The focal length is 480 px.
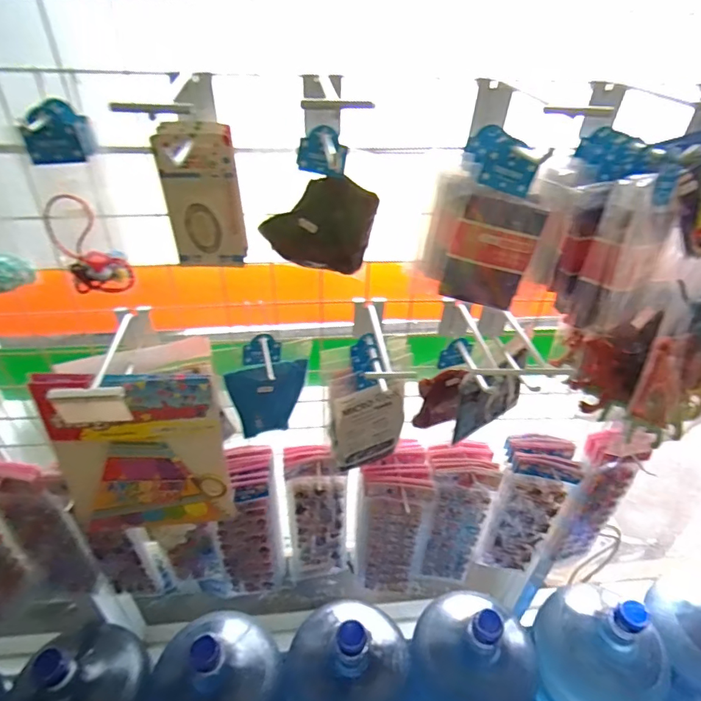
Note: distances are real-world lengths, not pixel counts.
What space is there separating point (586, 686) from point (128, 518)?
1028mm

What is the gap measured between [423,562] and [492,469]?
0.972ft

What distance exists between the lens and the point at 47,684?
874 millimetres

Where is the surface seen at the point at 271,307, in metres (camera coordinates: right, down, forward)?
(-0.099, -0.054, 0.604)

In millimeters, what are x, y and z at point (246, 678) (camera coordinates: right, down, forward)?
(-206, 649, 955)

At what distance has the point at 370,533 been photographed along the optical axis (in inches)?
31.07

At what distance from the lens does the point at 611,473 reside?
0.800m

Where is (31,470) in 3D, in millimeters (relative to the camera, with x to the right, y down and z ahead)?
(-468, 176, 707)

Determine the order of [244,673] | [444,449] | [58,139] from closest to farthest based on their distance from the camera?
1. [58,139]
2. [444,449]
3. [244,673]

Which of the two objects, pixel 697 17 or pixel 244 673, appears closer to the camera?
pixel 697 17

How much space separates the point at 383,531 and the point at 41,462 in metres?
0.547

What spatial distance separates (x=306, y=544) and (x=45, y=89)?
0.768 meters

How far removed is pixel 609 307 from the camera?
413 mm

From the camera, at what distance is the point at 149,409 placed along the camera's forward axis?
1.772 feet

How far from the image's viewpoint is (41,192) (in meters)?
0.484

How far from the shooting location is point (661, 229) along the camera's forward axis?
1.400ft

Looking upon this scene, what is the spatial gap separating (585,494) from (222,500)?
59.8 cm

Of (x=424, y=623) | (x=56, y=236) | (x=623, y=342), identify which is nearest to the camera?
(x=56, y=236)

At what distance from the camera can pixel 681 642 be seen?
1.103m

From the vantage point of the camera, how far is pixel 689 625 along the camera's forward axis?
3.603 ft

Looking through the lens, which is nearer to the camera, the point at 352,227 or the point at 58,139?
the point at 58,139

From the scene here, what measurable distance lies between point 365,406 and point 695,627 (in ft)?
3.482
